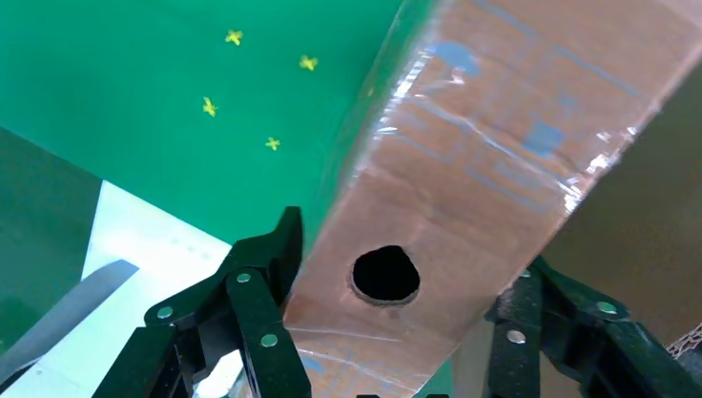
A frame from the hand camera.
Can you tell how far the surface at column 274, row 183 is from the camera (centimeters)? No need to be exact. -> Roughly 39 cm.
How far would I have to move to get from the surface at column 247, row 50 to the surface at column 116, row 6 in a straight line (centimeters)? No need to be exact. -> Roughly 11 cm in a straight line.
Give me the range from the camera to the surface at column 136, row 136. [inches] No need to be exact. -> The camera is 16 in from the surface at column 136, row 136.
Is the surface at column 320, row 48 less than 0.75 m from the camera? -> yes
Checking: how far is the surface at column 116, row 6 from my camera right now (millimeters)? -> 338 mm from the camera.
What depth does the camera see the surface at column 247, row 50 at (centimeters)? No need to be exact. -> I'd estimate 34 cm.
